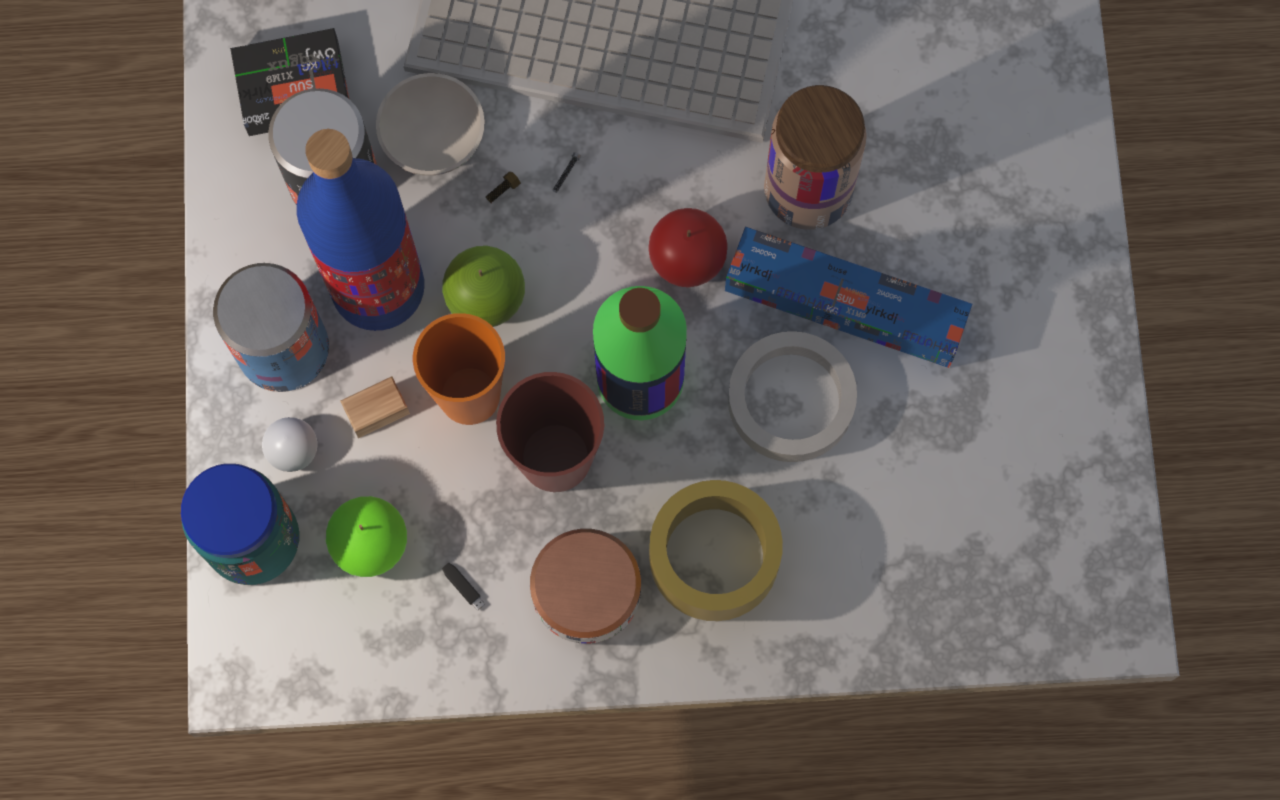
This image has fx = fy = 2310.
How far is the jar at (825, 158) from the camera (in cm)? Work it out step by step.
Physical size ≈ 7.0 cm
Edge pixels: (769, 150), (860, 163)
Size in the image = sqrt((860 - 769)^2 + (163 - 150)^2) = 92 px
Depth = focal length * physical size / size in the image = 2310 * 7.0 / 92 = 175.8 cm
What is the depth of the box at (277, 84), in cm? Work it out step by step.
Physical size ≈ 8.7 cm
Edge pixels: (238, 92), (343, 72)
Size in the image = sqrt((343 - 238)^2 + (92 - 72)^2) = 107 px
Depth = focal length * physical size / size in the image = 2310 * 8.7 / 107 = 187.8 cm
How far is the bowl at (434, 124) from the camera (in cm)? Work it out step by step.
Physical size ≈ 8.7 cm
Edge pixels: (376, 124), (483, 124)
Size in the image = 483 - 376 = 107 px
Depth = focal length * physical size / size in the image = 2310 * 8.7 / 107 = 187.8 cm
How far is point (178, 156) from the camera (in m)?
2.640
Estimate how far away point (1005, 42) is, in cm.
191.0
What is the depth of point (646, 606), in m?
1.789
